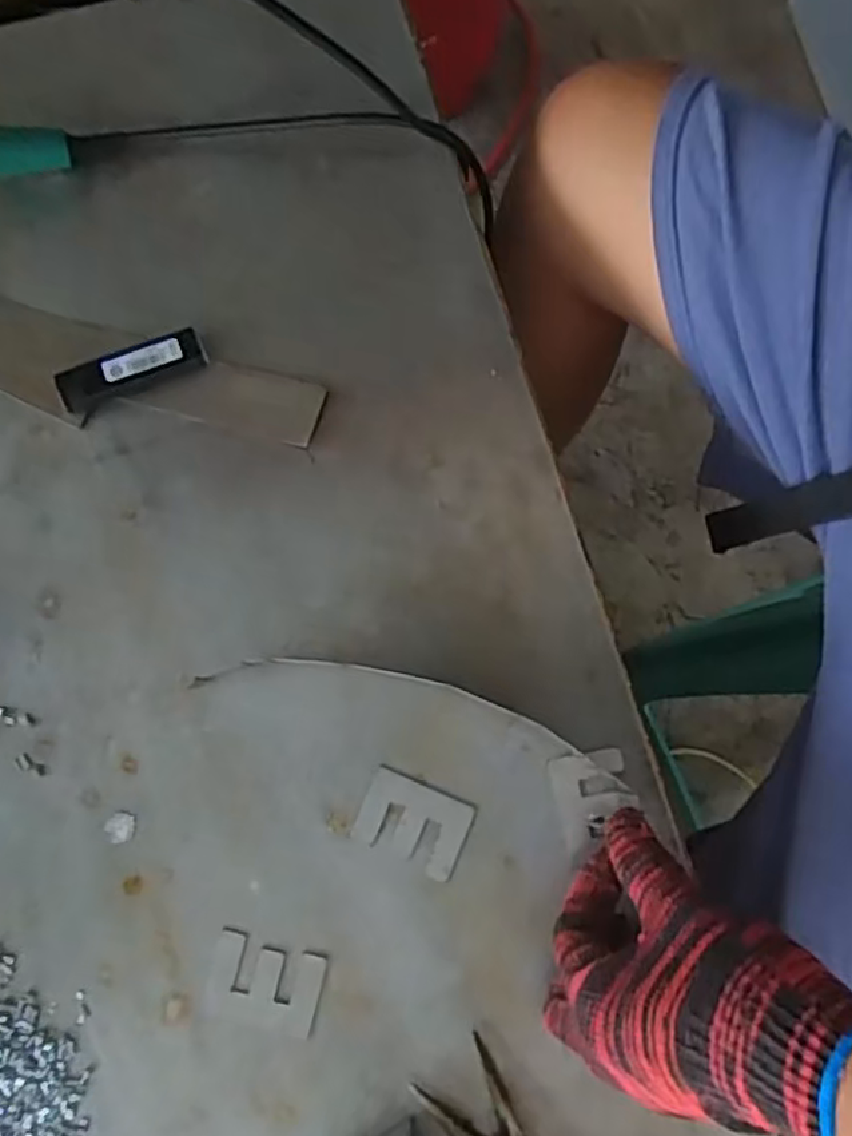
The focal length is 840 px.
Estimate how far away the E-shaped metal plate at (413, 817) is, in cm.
41.8
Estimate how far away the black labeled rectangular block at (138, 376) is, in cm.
46.1
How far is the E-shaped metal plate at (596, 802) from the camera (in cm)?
42.1
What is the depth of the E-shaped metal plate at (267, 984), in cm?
40.1
